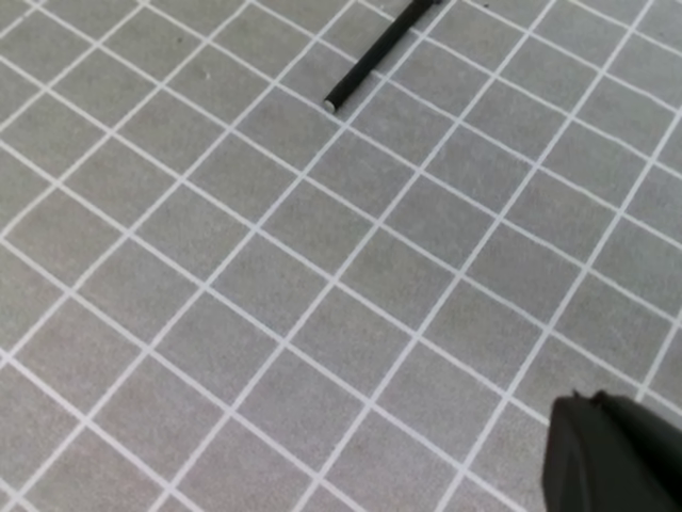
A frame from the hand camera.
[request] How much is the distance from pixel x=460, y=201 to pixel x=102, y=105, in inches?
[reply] 7.9 in
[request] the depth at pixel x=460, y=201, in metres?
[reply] 0.338 m
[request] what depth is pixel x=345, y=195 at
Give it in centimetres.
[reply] 33.7 cm
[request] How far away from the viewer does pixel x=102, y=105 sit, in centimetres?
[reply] 35.5 cm
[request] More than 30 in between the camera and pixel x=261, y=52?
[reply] no
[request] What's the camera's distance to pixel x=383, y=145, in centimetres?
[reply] 35.0 cm
